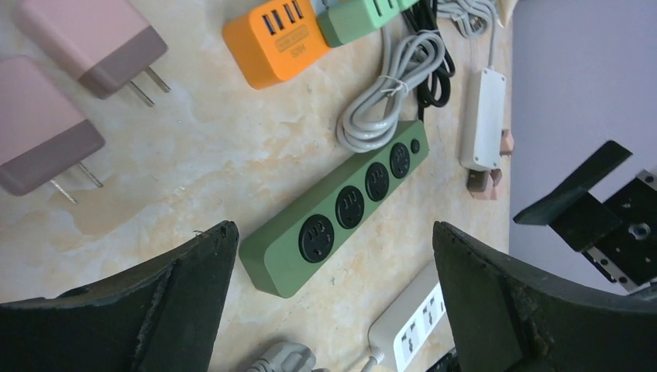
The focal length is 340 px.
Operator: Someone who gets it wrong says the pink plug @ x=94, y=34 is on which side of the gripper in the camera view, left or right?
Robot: right
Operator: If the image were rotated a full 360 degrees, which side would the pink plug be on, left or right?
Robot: left
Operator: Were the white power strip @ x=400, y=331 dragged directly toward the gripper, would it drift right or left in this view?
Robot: left
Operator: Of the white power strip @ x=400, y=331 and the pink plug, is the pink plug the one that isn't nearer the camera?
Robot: no
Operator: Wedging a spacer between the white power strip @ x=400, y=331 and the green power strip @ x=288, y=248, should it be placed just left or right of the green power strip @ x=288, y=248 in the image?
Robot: right
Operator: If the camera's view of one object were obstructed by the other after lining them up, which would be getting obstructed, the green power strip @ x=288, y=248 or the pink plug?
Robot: the green power strip
